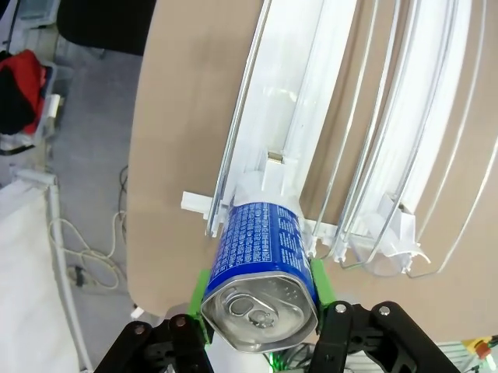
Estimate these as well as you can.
Looking at the picture, what's the actual width of the blue can located at (263, 268)?
[1] 0.9 inches
[2] 0.5 inches
[3] 1.8 inches
=> [3] 1.8 inches
Report the point-to-point distance between the dispenser located at (373, 140) and the blue can located at (263, 268).
[1] 6.7 inches
[2] 3.1 inches
=> [1] 6.7 inches
From the camera's point of view, which is nearer: the dispenser located at (373, 140) or the blue can located at (263, 268)?
[1] the blue can
[2] the dispenser
=> [1] the blue can
